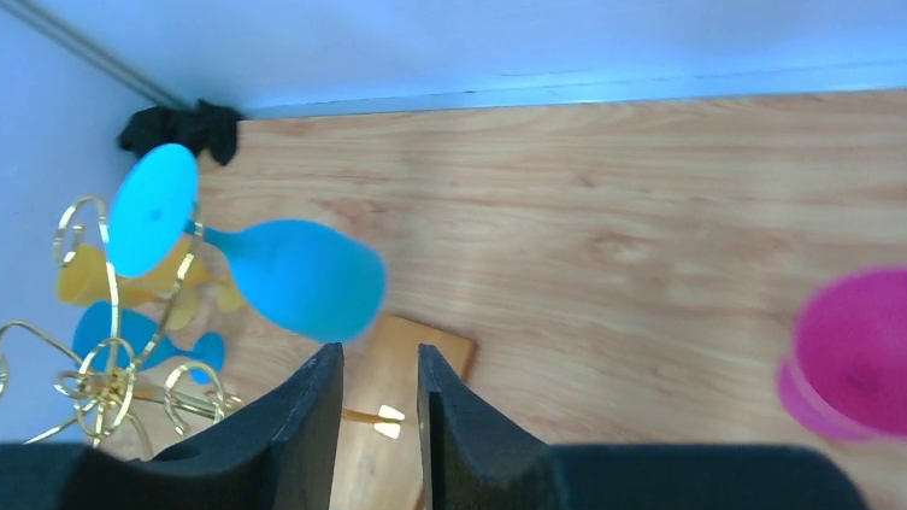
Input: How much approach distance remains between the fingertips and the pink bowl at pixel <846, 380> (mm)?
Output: 48
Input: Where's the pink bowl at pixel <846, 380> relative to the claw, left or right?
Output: right
